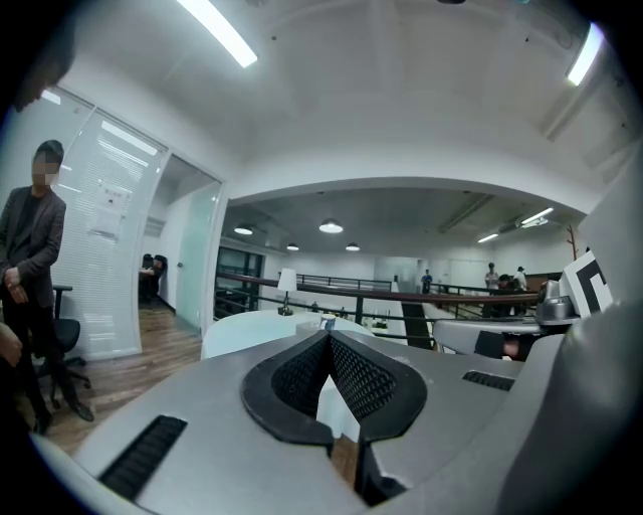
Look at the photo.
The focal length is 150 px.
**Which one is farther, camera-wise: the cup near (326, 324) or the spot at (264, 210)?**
spot at (264, 210)

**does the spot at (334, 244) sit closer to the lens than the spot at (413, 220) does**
No.

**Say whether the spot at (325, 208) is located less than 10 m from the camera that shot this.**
Yes.

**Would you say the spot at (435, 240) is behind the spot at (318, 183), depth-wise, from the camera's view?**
Yes.

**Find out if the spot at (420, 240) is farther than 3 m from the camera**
Yes.

